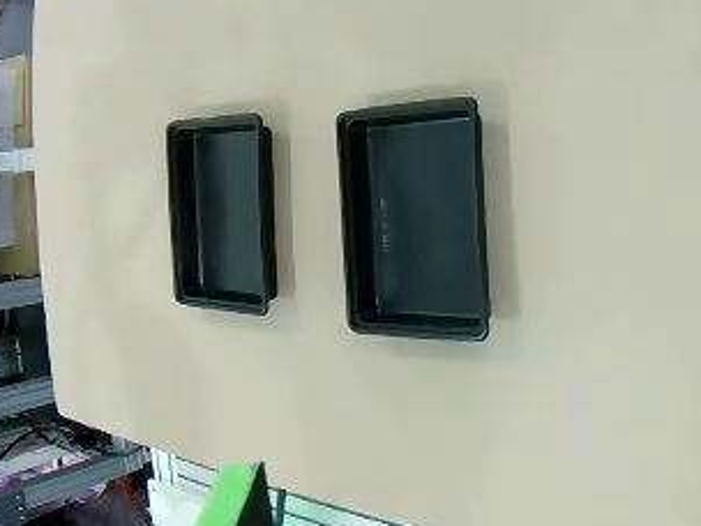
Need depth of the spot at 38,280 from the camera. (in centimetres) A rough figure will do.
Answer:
Approx. 216 centimetres.
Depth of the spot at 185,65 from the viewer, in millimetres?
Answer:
Approx. 864 millimetres.
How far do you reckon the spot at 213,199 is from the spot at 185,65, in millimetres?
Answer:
Approx. 150 millimetres.
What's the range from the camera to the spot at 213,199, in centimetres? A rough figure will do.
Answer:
Approx. 85 centimetres.
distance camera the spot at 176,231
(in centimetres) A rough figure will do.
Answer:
Approx. 86 centimetres.
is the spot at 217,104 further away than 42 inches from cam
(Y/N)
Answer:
N.
